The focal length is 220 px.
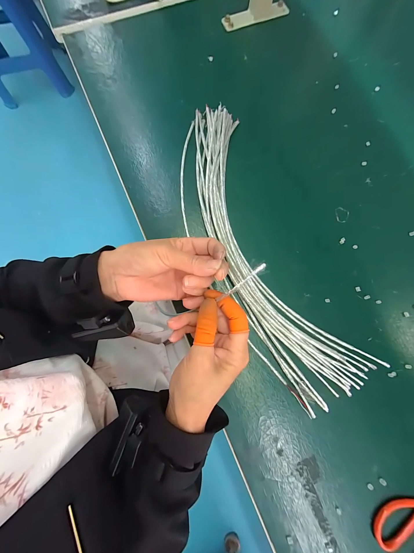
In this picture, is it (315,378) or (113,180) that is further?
(113,180)

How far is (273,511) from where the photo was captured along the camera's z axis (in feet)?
0.870

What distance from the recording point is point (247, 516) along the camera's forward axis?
89.1cm

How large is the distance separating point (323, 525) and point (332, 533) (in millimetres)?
11

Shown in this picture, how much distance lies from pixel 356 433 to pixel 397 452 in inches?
2.23

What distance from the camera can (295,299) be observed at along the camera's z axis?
31.8cm

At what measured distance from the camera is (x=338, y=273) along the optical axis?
1.073 feet

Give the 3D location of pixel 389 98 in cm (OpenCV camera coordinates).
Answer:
(32.2, -31.3, 38.9)

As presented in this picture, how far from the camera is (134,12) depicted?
0.411 m

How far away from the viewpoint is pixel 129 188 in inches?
13.45

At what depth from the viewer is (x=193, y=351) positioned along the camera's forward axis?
0.208 m

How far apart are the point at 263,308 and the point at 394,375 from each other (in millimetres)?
201

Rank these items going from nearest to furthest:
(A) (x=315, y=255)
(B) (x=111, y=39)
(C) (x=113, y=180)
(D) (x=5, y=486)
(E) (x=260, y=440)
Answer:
1. (D) (x=5, y=486)
2. (E) (x=260, y=440)
3. (A) (x=315, y=255)
4. (B) (x=111, y=39)
5. (C) (x=113, y=180)

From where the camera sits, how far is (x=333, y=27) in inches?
15.99

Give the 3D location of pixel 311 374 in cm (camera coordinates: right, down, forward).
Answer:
(13.9, 13.1, 29.5)

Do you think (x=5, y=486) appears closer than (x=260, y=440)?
Yes

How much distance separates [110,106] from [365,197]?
0.446m

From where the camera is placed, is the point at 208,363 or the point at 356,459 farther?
the point at 356,459

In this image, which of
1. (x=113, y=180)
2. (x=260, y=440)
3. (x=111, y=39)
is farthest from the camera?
(x=113, y=180)

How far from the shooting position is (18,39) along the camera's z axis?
48.23 inches

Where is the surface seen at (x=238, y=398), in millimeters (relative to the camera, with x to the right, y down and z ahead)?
(41, 159, 289)

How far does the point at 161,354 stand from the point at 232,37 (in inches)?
24.53

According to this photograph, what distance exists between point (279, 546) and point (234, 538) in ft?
3.167
